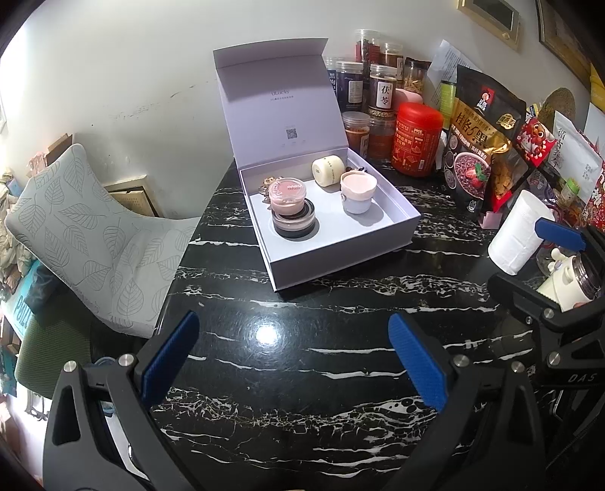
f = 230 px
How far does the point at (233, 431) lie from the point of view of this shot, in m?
The depth of the point at (233, 431) is 0.180 meters.

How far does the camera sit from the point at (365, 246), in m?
The depth of the point at (365, 246) is 0.293 meters.

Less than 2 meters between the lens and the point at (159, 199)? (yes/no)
Yes

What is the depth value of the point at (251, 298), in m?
The image puts the point at (251, 298) at a depth of 0.292 meters.

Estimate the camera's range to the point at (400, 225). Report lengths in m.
The depth at the point at (400, 225) is 0.290 meters.

